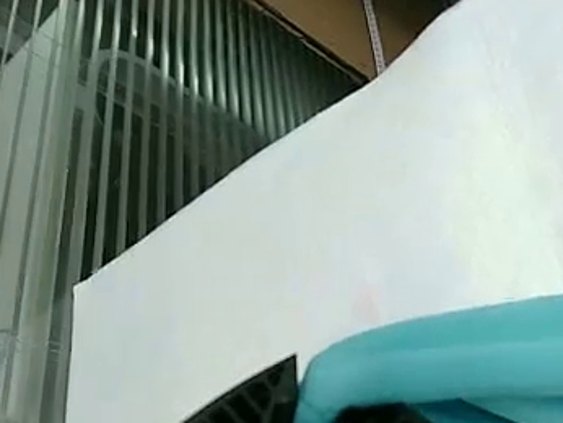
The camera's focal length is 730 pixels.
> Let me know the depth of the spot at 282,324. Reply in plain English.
Along the camera's viewing axis, the spot at 282,324 is 0.437 m out.
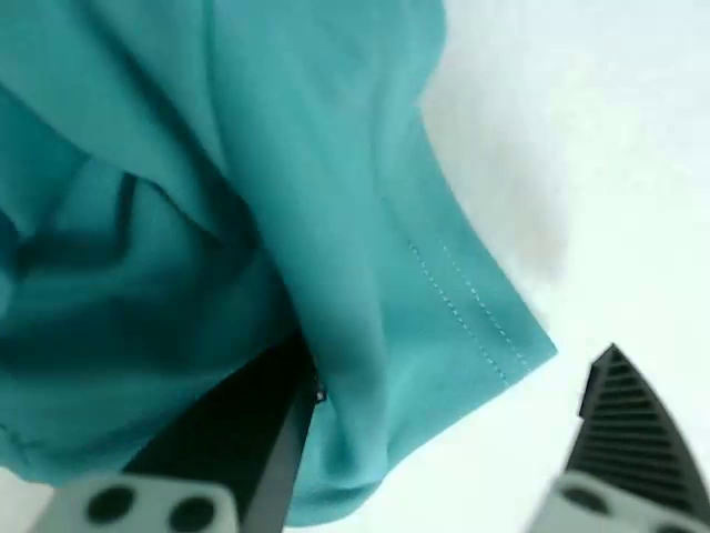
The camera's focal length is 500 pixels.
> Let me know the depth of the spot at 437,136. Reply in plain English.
Along the camera's viewing axis, the spot at 437,136 is 0.125 m out.
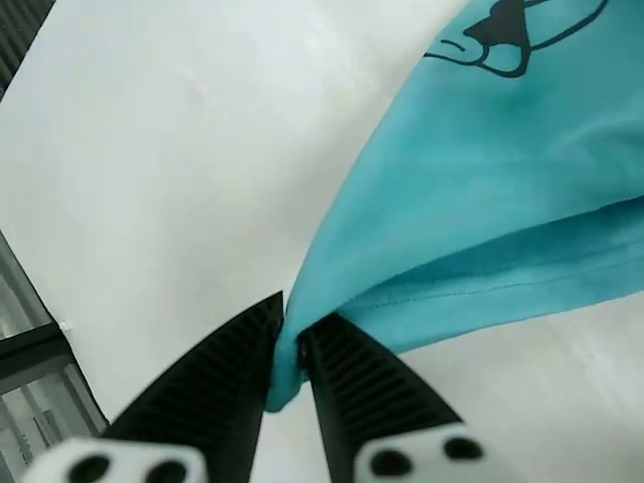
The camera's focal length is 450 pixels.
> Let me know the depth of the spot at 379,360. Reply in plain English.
Along the camera's viewing axis, the spot at 379,360 is 0.106 m out.
